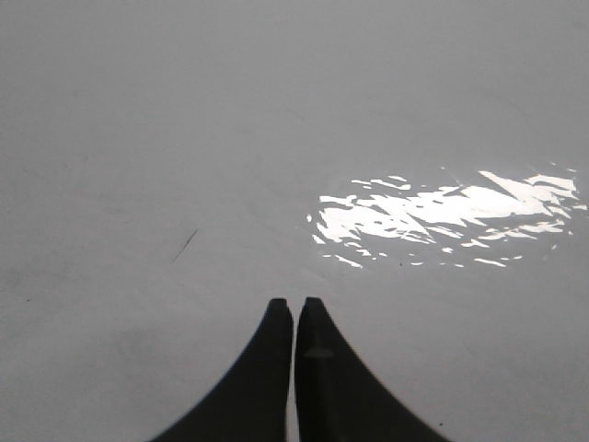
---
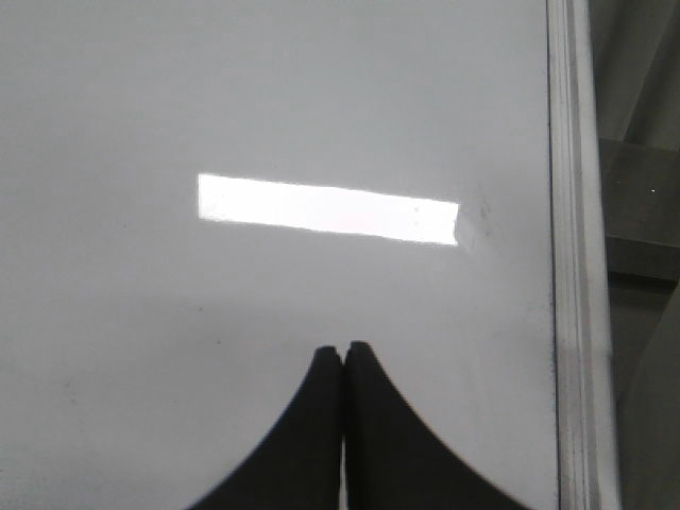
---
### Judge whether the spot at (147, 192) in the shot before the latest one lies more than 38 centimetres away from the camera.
No

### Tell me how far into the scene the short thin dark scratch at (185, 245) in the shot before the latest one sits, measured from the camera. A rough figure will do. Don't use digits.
Twenty centimetres

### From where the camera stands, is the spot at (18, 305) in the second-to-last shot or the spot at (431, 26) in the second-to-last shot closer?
The spot at (18, 305) in the second-to-last shot

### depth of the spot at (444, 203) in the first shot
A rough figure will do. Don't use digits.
Twenty centimetres

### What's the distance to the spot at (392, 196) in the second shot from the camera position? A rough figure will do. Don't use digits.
Twenty-one centimetres

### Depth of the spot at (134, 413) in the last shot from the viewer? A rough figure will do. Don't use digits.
Seventeen centimetres

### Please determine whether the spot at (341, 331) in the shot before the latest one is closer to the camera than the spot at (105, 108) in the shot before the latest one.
Yes

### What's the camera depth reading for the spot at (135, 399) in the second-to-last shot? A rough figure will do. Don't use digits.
Seventeen centimetres

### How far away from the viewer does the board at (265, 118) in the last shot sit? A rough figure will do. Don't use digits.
Twenty-one centimetres

